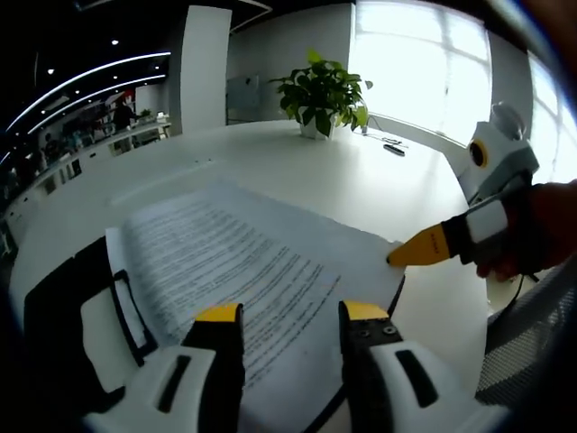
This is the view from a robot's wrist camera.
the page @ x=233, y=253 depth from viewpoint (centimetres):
17.3
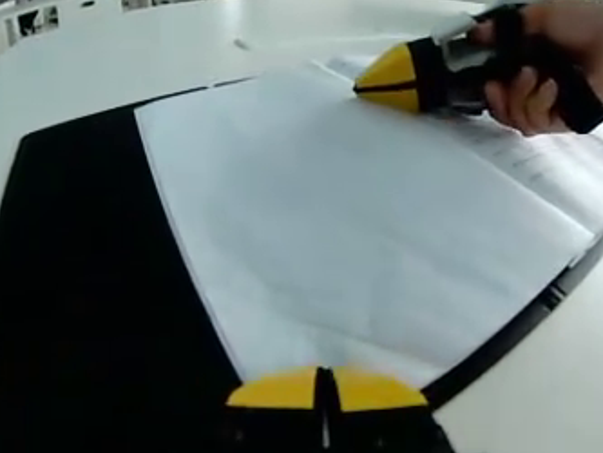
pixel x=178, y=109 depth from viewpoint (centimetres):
29.2
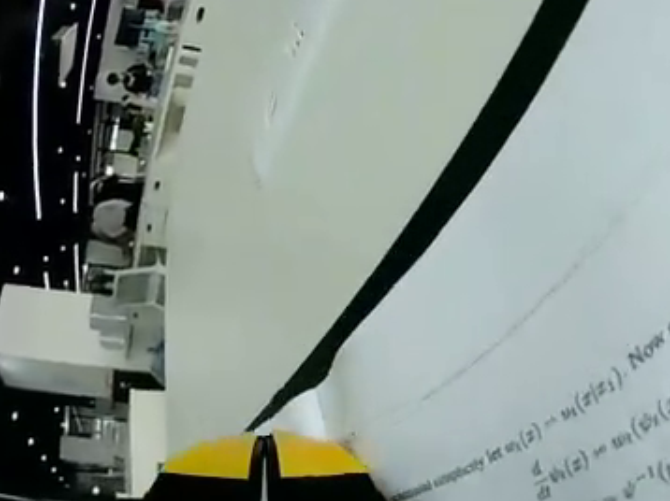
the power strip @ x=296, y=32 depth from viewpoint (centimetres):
20.1
